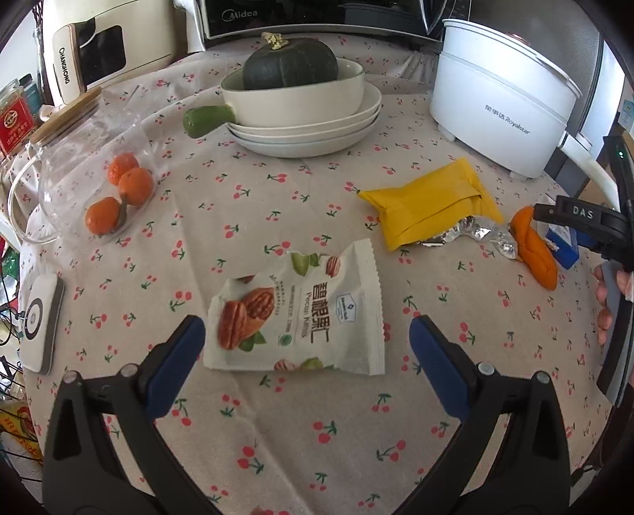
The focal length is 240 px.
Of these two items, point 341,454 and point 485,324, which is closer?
point 341,454

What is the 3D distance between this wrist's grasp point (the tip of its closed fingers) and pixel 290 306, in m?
0.016

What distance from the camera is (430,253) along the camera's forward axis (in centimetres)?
16.6

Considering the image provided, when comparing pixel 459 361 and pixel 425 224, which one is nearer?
pixel 459 361

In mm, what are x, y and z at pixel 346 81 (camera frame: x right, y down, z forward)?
(35, -146, 175)

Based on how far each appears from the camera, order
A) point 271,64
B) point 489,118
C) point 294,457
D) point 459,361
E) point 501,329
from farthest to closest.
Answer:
point 489,118
point 271,64
point 501,329
point 294,457
point 459,361

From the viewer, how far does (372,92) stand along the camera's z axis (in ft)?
0.737

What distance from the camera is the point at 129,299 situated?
0.467ft

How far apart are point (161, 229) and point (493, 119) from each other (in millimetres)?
373

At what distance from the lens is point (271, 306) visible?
14.0cm

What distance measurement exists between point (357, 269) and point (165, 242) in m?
0.147

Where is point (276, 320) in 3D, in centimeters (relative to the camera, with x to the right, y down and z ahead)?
(-1.7, 4.1, 13.7)

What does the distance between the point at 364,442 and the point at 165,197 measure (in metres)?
0.249

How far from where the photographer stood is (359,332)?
125 mm

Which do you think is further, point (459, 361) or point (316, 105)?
point (316, 105)

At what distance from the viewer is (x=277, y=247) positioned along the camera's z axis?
0.170 metres

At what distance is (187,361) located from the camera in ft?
0.271

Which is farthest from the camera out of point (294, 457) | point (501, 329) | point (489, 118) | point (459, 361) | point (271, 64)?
point (489, 118)

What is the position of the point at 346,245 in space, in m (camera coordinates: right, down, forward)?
(0.029, -0.003, 0.171)

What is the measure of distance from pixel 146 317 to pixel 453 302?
0.693 ft

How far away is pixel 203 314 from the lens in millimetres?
140

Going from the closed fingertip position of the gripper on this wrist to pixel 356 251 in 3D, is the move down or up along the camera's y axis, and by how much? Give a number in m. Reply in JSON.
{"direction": "up", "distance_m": 0.033}

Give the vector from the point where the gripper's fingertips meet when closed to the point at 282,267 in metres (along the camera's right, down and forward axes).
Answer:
(-0.014, -0.024, 0.016)

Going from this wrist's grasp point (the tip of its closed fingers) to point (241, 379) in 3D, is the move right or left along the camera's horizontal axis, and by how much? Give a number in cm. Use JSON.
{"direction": "left", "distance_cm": 3.6}

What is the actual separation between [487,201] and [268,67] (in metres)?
0.233

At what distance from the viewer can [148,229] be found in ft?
0.591

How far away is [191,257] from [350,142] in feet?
0.576
